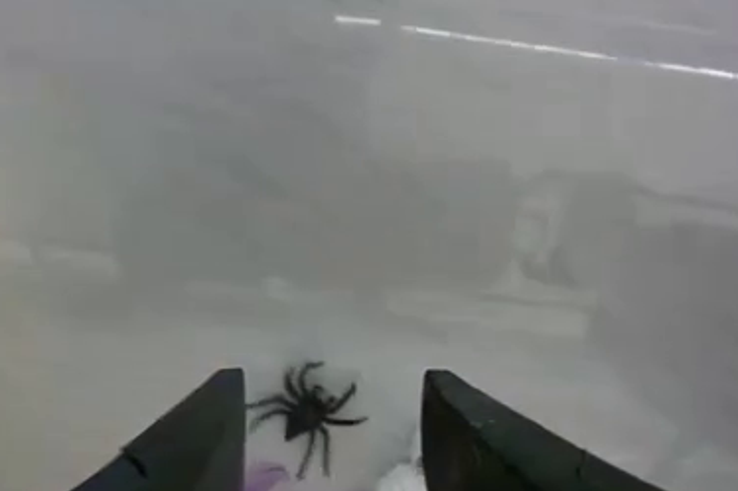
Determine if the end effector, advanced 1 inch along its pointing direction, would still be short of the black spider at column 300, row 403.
Yes.
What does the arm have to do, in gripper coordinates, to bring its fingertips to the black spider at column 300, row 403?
Left 0.6 cm, down 3.4 cm, forward 6.2 cm.
